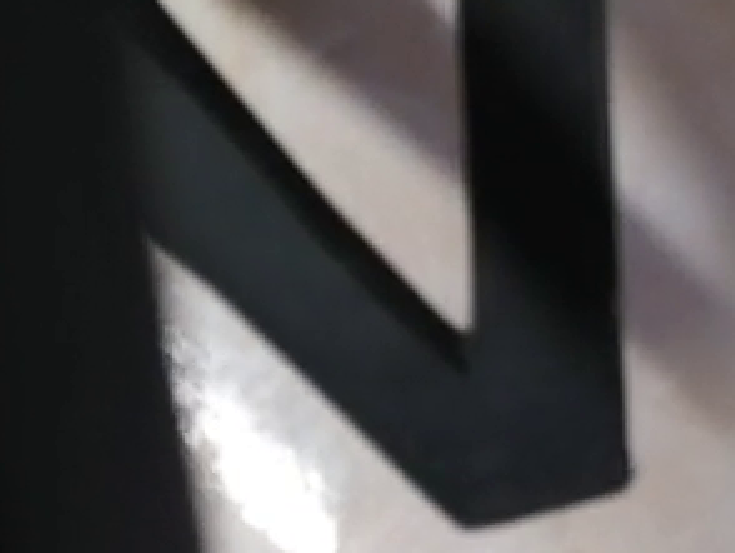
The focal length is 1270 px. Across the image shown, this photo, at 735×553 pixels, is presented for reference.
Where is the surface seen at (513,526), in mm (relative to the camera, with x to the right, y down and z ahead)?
(18, 30, 153)

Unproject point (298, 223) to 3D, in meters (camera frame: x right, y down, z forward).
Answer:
(-0.006, -0.004, 0.107)

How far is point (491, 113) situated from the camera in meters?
0.097

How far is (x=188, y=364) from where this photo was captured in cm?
15.6

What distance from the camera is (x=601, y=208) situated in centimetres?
9.7

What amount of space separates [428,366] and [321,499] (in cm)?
5.6

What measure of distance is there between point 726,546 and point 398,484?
0.041 metres

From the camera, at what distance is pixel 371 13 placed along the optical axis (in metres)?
0.147

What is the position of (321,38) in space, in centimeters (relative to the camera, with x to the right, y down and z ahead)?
(-0.5, -2.8, 14.9)

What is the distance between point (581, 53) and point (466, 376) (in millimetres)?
27

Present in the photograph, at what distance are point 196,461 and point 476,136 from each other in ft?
0.242

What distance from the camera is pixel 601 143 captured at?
0.316ft

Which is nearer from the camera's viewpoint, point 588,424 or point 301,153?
point 588,424

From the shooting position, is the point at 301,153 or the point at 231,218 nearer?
the point at 231,218

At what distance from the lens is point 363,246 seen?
110 mm

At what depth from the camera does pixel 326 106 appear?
149 millimetres

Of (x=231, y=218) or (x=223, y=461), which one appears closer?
(x=231, y=218)

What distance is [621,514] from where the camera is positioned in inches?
5.94

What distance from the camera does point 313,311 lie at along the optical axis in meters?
0.108

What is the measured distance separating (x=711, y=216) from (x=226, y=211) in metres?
0.063
